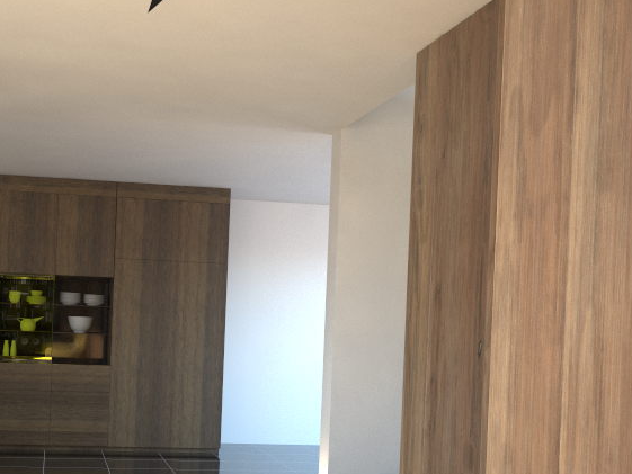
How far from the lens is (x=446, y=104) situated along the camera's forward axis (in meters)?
4.60

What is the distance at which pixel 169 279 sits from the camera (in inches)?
391

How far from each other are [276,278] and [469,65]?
6914mm

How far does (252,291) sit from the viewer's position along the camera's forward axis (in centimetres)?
1103

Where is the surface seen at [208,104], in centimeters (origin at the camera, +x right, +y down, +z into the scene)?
(-67, -82, 625)

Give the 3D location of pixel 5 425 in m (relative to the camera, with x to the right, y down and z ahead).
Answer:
(-3.02, 1.82, 9.40)

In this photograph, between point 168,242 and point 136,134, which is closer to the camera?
point 136,134

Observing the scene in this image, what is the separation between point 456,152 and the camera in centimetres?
445

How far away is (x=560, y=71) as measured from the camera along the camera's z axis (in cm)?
189

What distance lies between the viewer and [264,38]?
4810 millimetres

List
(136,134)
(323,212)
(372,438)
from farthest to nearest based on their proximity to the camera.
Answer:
(323,212)
(136,134)
(372,438)

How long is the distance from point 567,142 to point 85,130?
18.9 feet

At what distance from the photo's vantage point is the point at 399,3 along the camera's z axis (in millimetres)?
4280

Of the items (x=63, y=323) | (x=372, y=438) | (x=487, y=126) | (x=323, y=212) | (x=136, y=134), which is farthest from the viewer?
(x=323, y=212)

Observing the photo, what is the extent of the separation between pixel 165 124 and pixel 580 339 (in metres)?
5.46

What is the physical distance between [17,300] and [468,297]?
6775 millimetres

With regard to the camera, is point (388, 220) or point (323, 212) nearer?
point (388, 220)

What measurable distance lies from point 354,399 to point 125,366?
3.63 m

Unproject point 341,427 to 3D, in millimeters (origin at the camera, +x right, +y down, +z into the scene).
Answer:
(179, 1300, 6796)

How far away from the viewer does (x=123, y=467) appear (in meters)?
8.67

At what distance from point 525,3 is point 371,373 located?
4995mm

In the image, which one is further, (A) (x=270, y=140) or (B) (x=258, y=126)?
(A) (x=270, y=140)

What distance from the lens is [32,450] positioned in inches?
371
